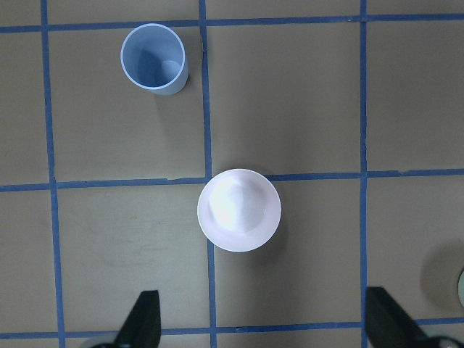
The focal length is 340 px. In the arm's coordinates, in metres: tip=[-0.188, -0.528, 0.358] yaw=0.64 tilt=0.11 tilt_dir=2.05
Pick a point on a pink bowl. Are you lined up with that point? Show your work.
Pink bowl: at (239, 210)
Where the gripper would land: (240, 211)
Error right in the image ≈ -0.001 m
Error up in the image ≈ 0.002 m
Image right, in the arm's axes = (cos(yaw), sin(yaw)) = (cos(0.64), sin(0.64)) = (0.802, 0.597)
Image up, in the arm's axes = (-sin(yaw), cos(yaw)) = (-0.597, 0.802)
Move = error right * image right + error up * image up = -0.001 * (0.802, 0.597) + 0.002 * (-0.597, 0.802) = (-0.002, 0.001) m
Goal = tip + move = (-0.188, -0.528) + (-0.002, 0.001) = (-0.190, -0.527) m
Length of the move = sqrt((-0.002)^2 + 0.001^2) = 0.002 m
Lined up (within 0.02 m)? 0.002 < 0.02, so yes
